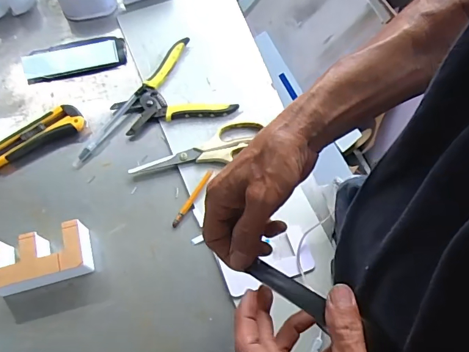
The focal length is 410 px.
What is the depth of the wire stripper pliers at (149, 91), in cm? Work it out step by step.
Edges: (110, 109), (238, 105)
Real span across the view ≈ 18.3 cm
Span in the image = √((238 − 110)² + (109 − 105)²) = 128 px
Distance from the camera = focal length × real span ÷ span in the image = 410 × 18.3 ÷ 128 = 58.6 cm
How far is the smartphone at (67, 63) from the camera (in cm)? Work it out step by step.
Edges: (22, 69), (126, 49)
Real span across the view ≈ 15.6 cm
Span in the image = √((126 − 22)² + (69 − 49)²) = 106 px
Distance from the camera = focal length × real span ÷ span in the image = 410 × 15.6 ÷ 106 = 60.3 cm
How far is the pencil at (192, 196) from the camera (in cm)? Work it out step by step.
Edges: (212, 170), (173, 227)
Real span across the view ≈ 8.9 cm
Span in the image = √((212 − 173)² + (227 − 170)²) = 69 px
Distance from the camera = focal length × real span ÷ span in the image = 410 × 8.9 ÷ 69 = 52.9 cm
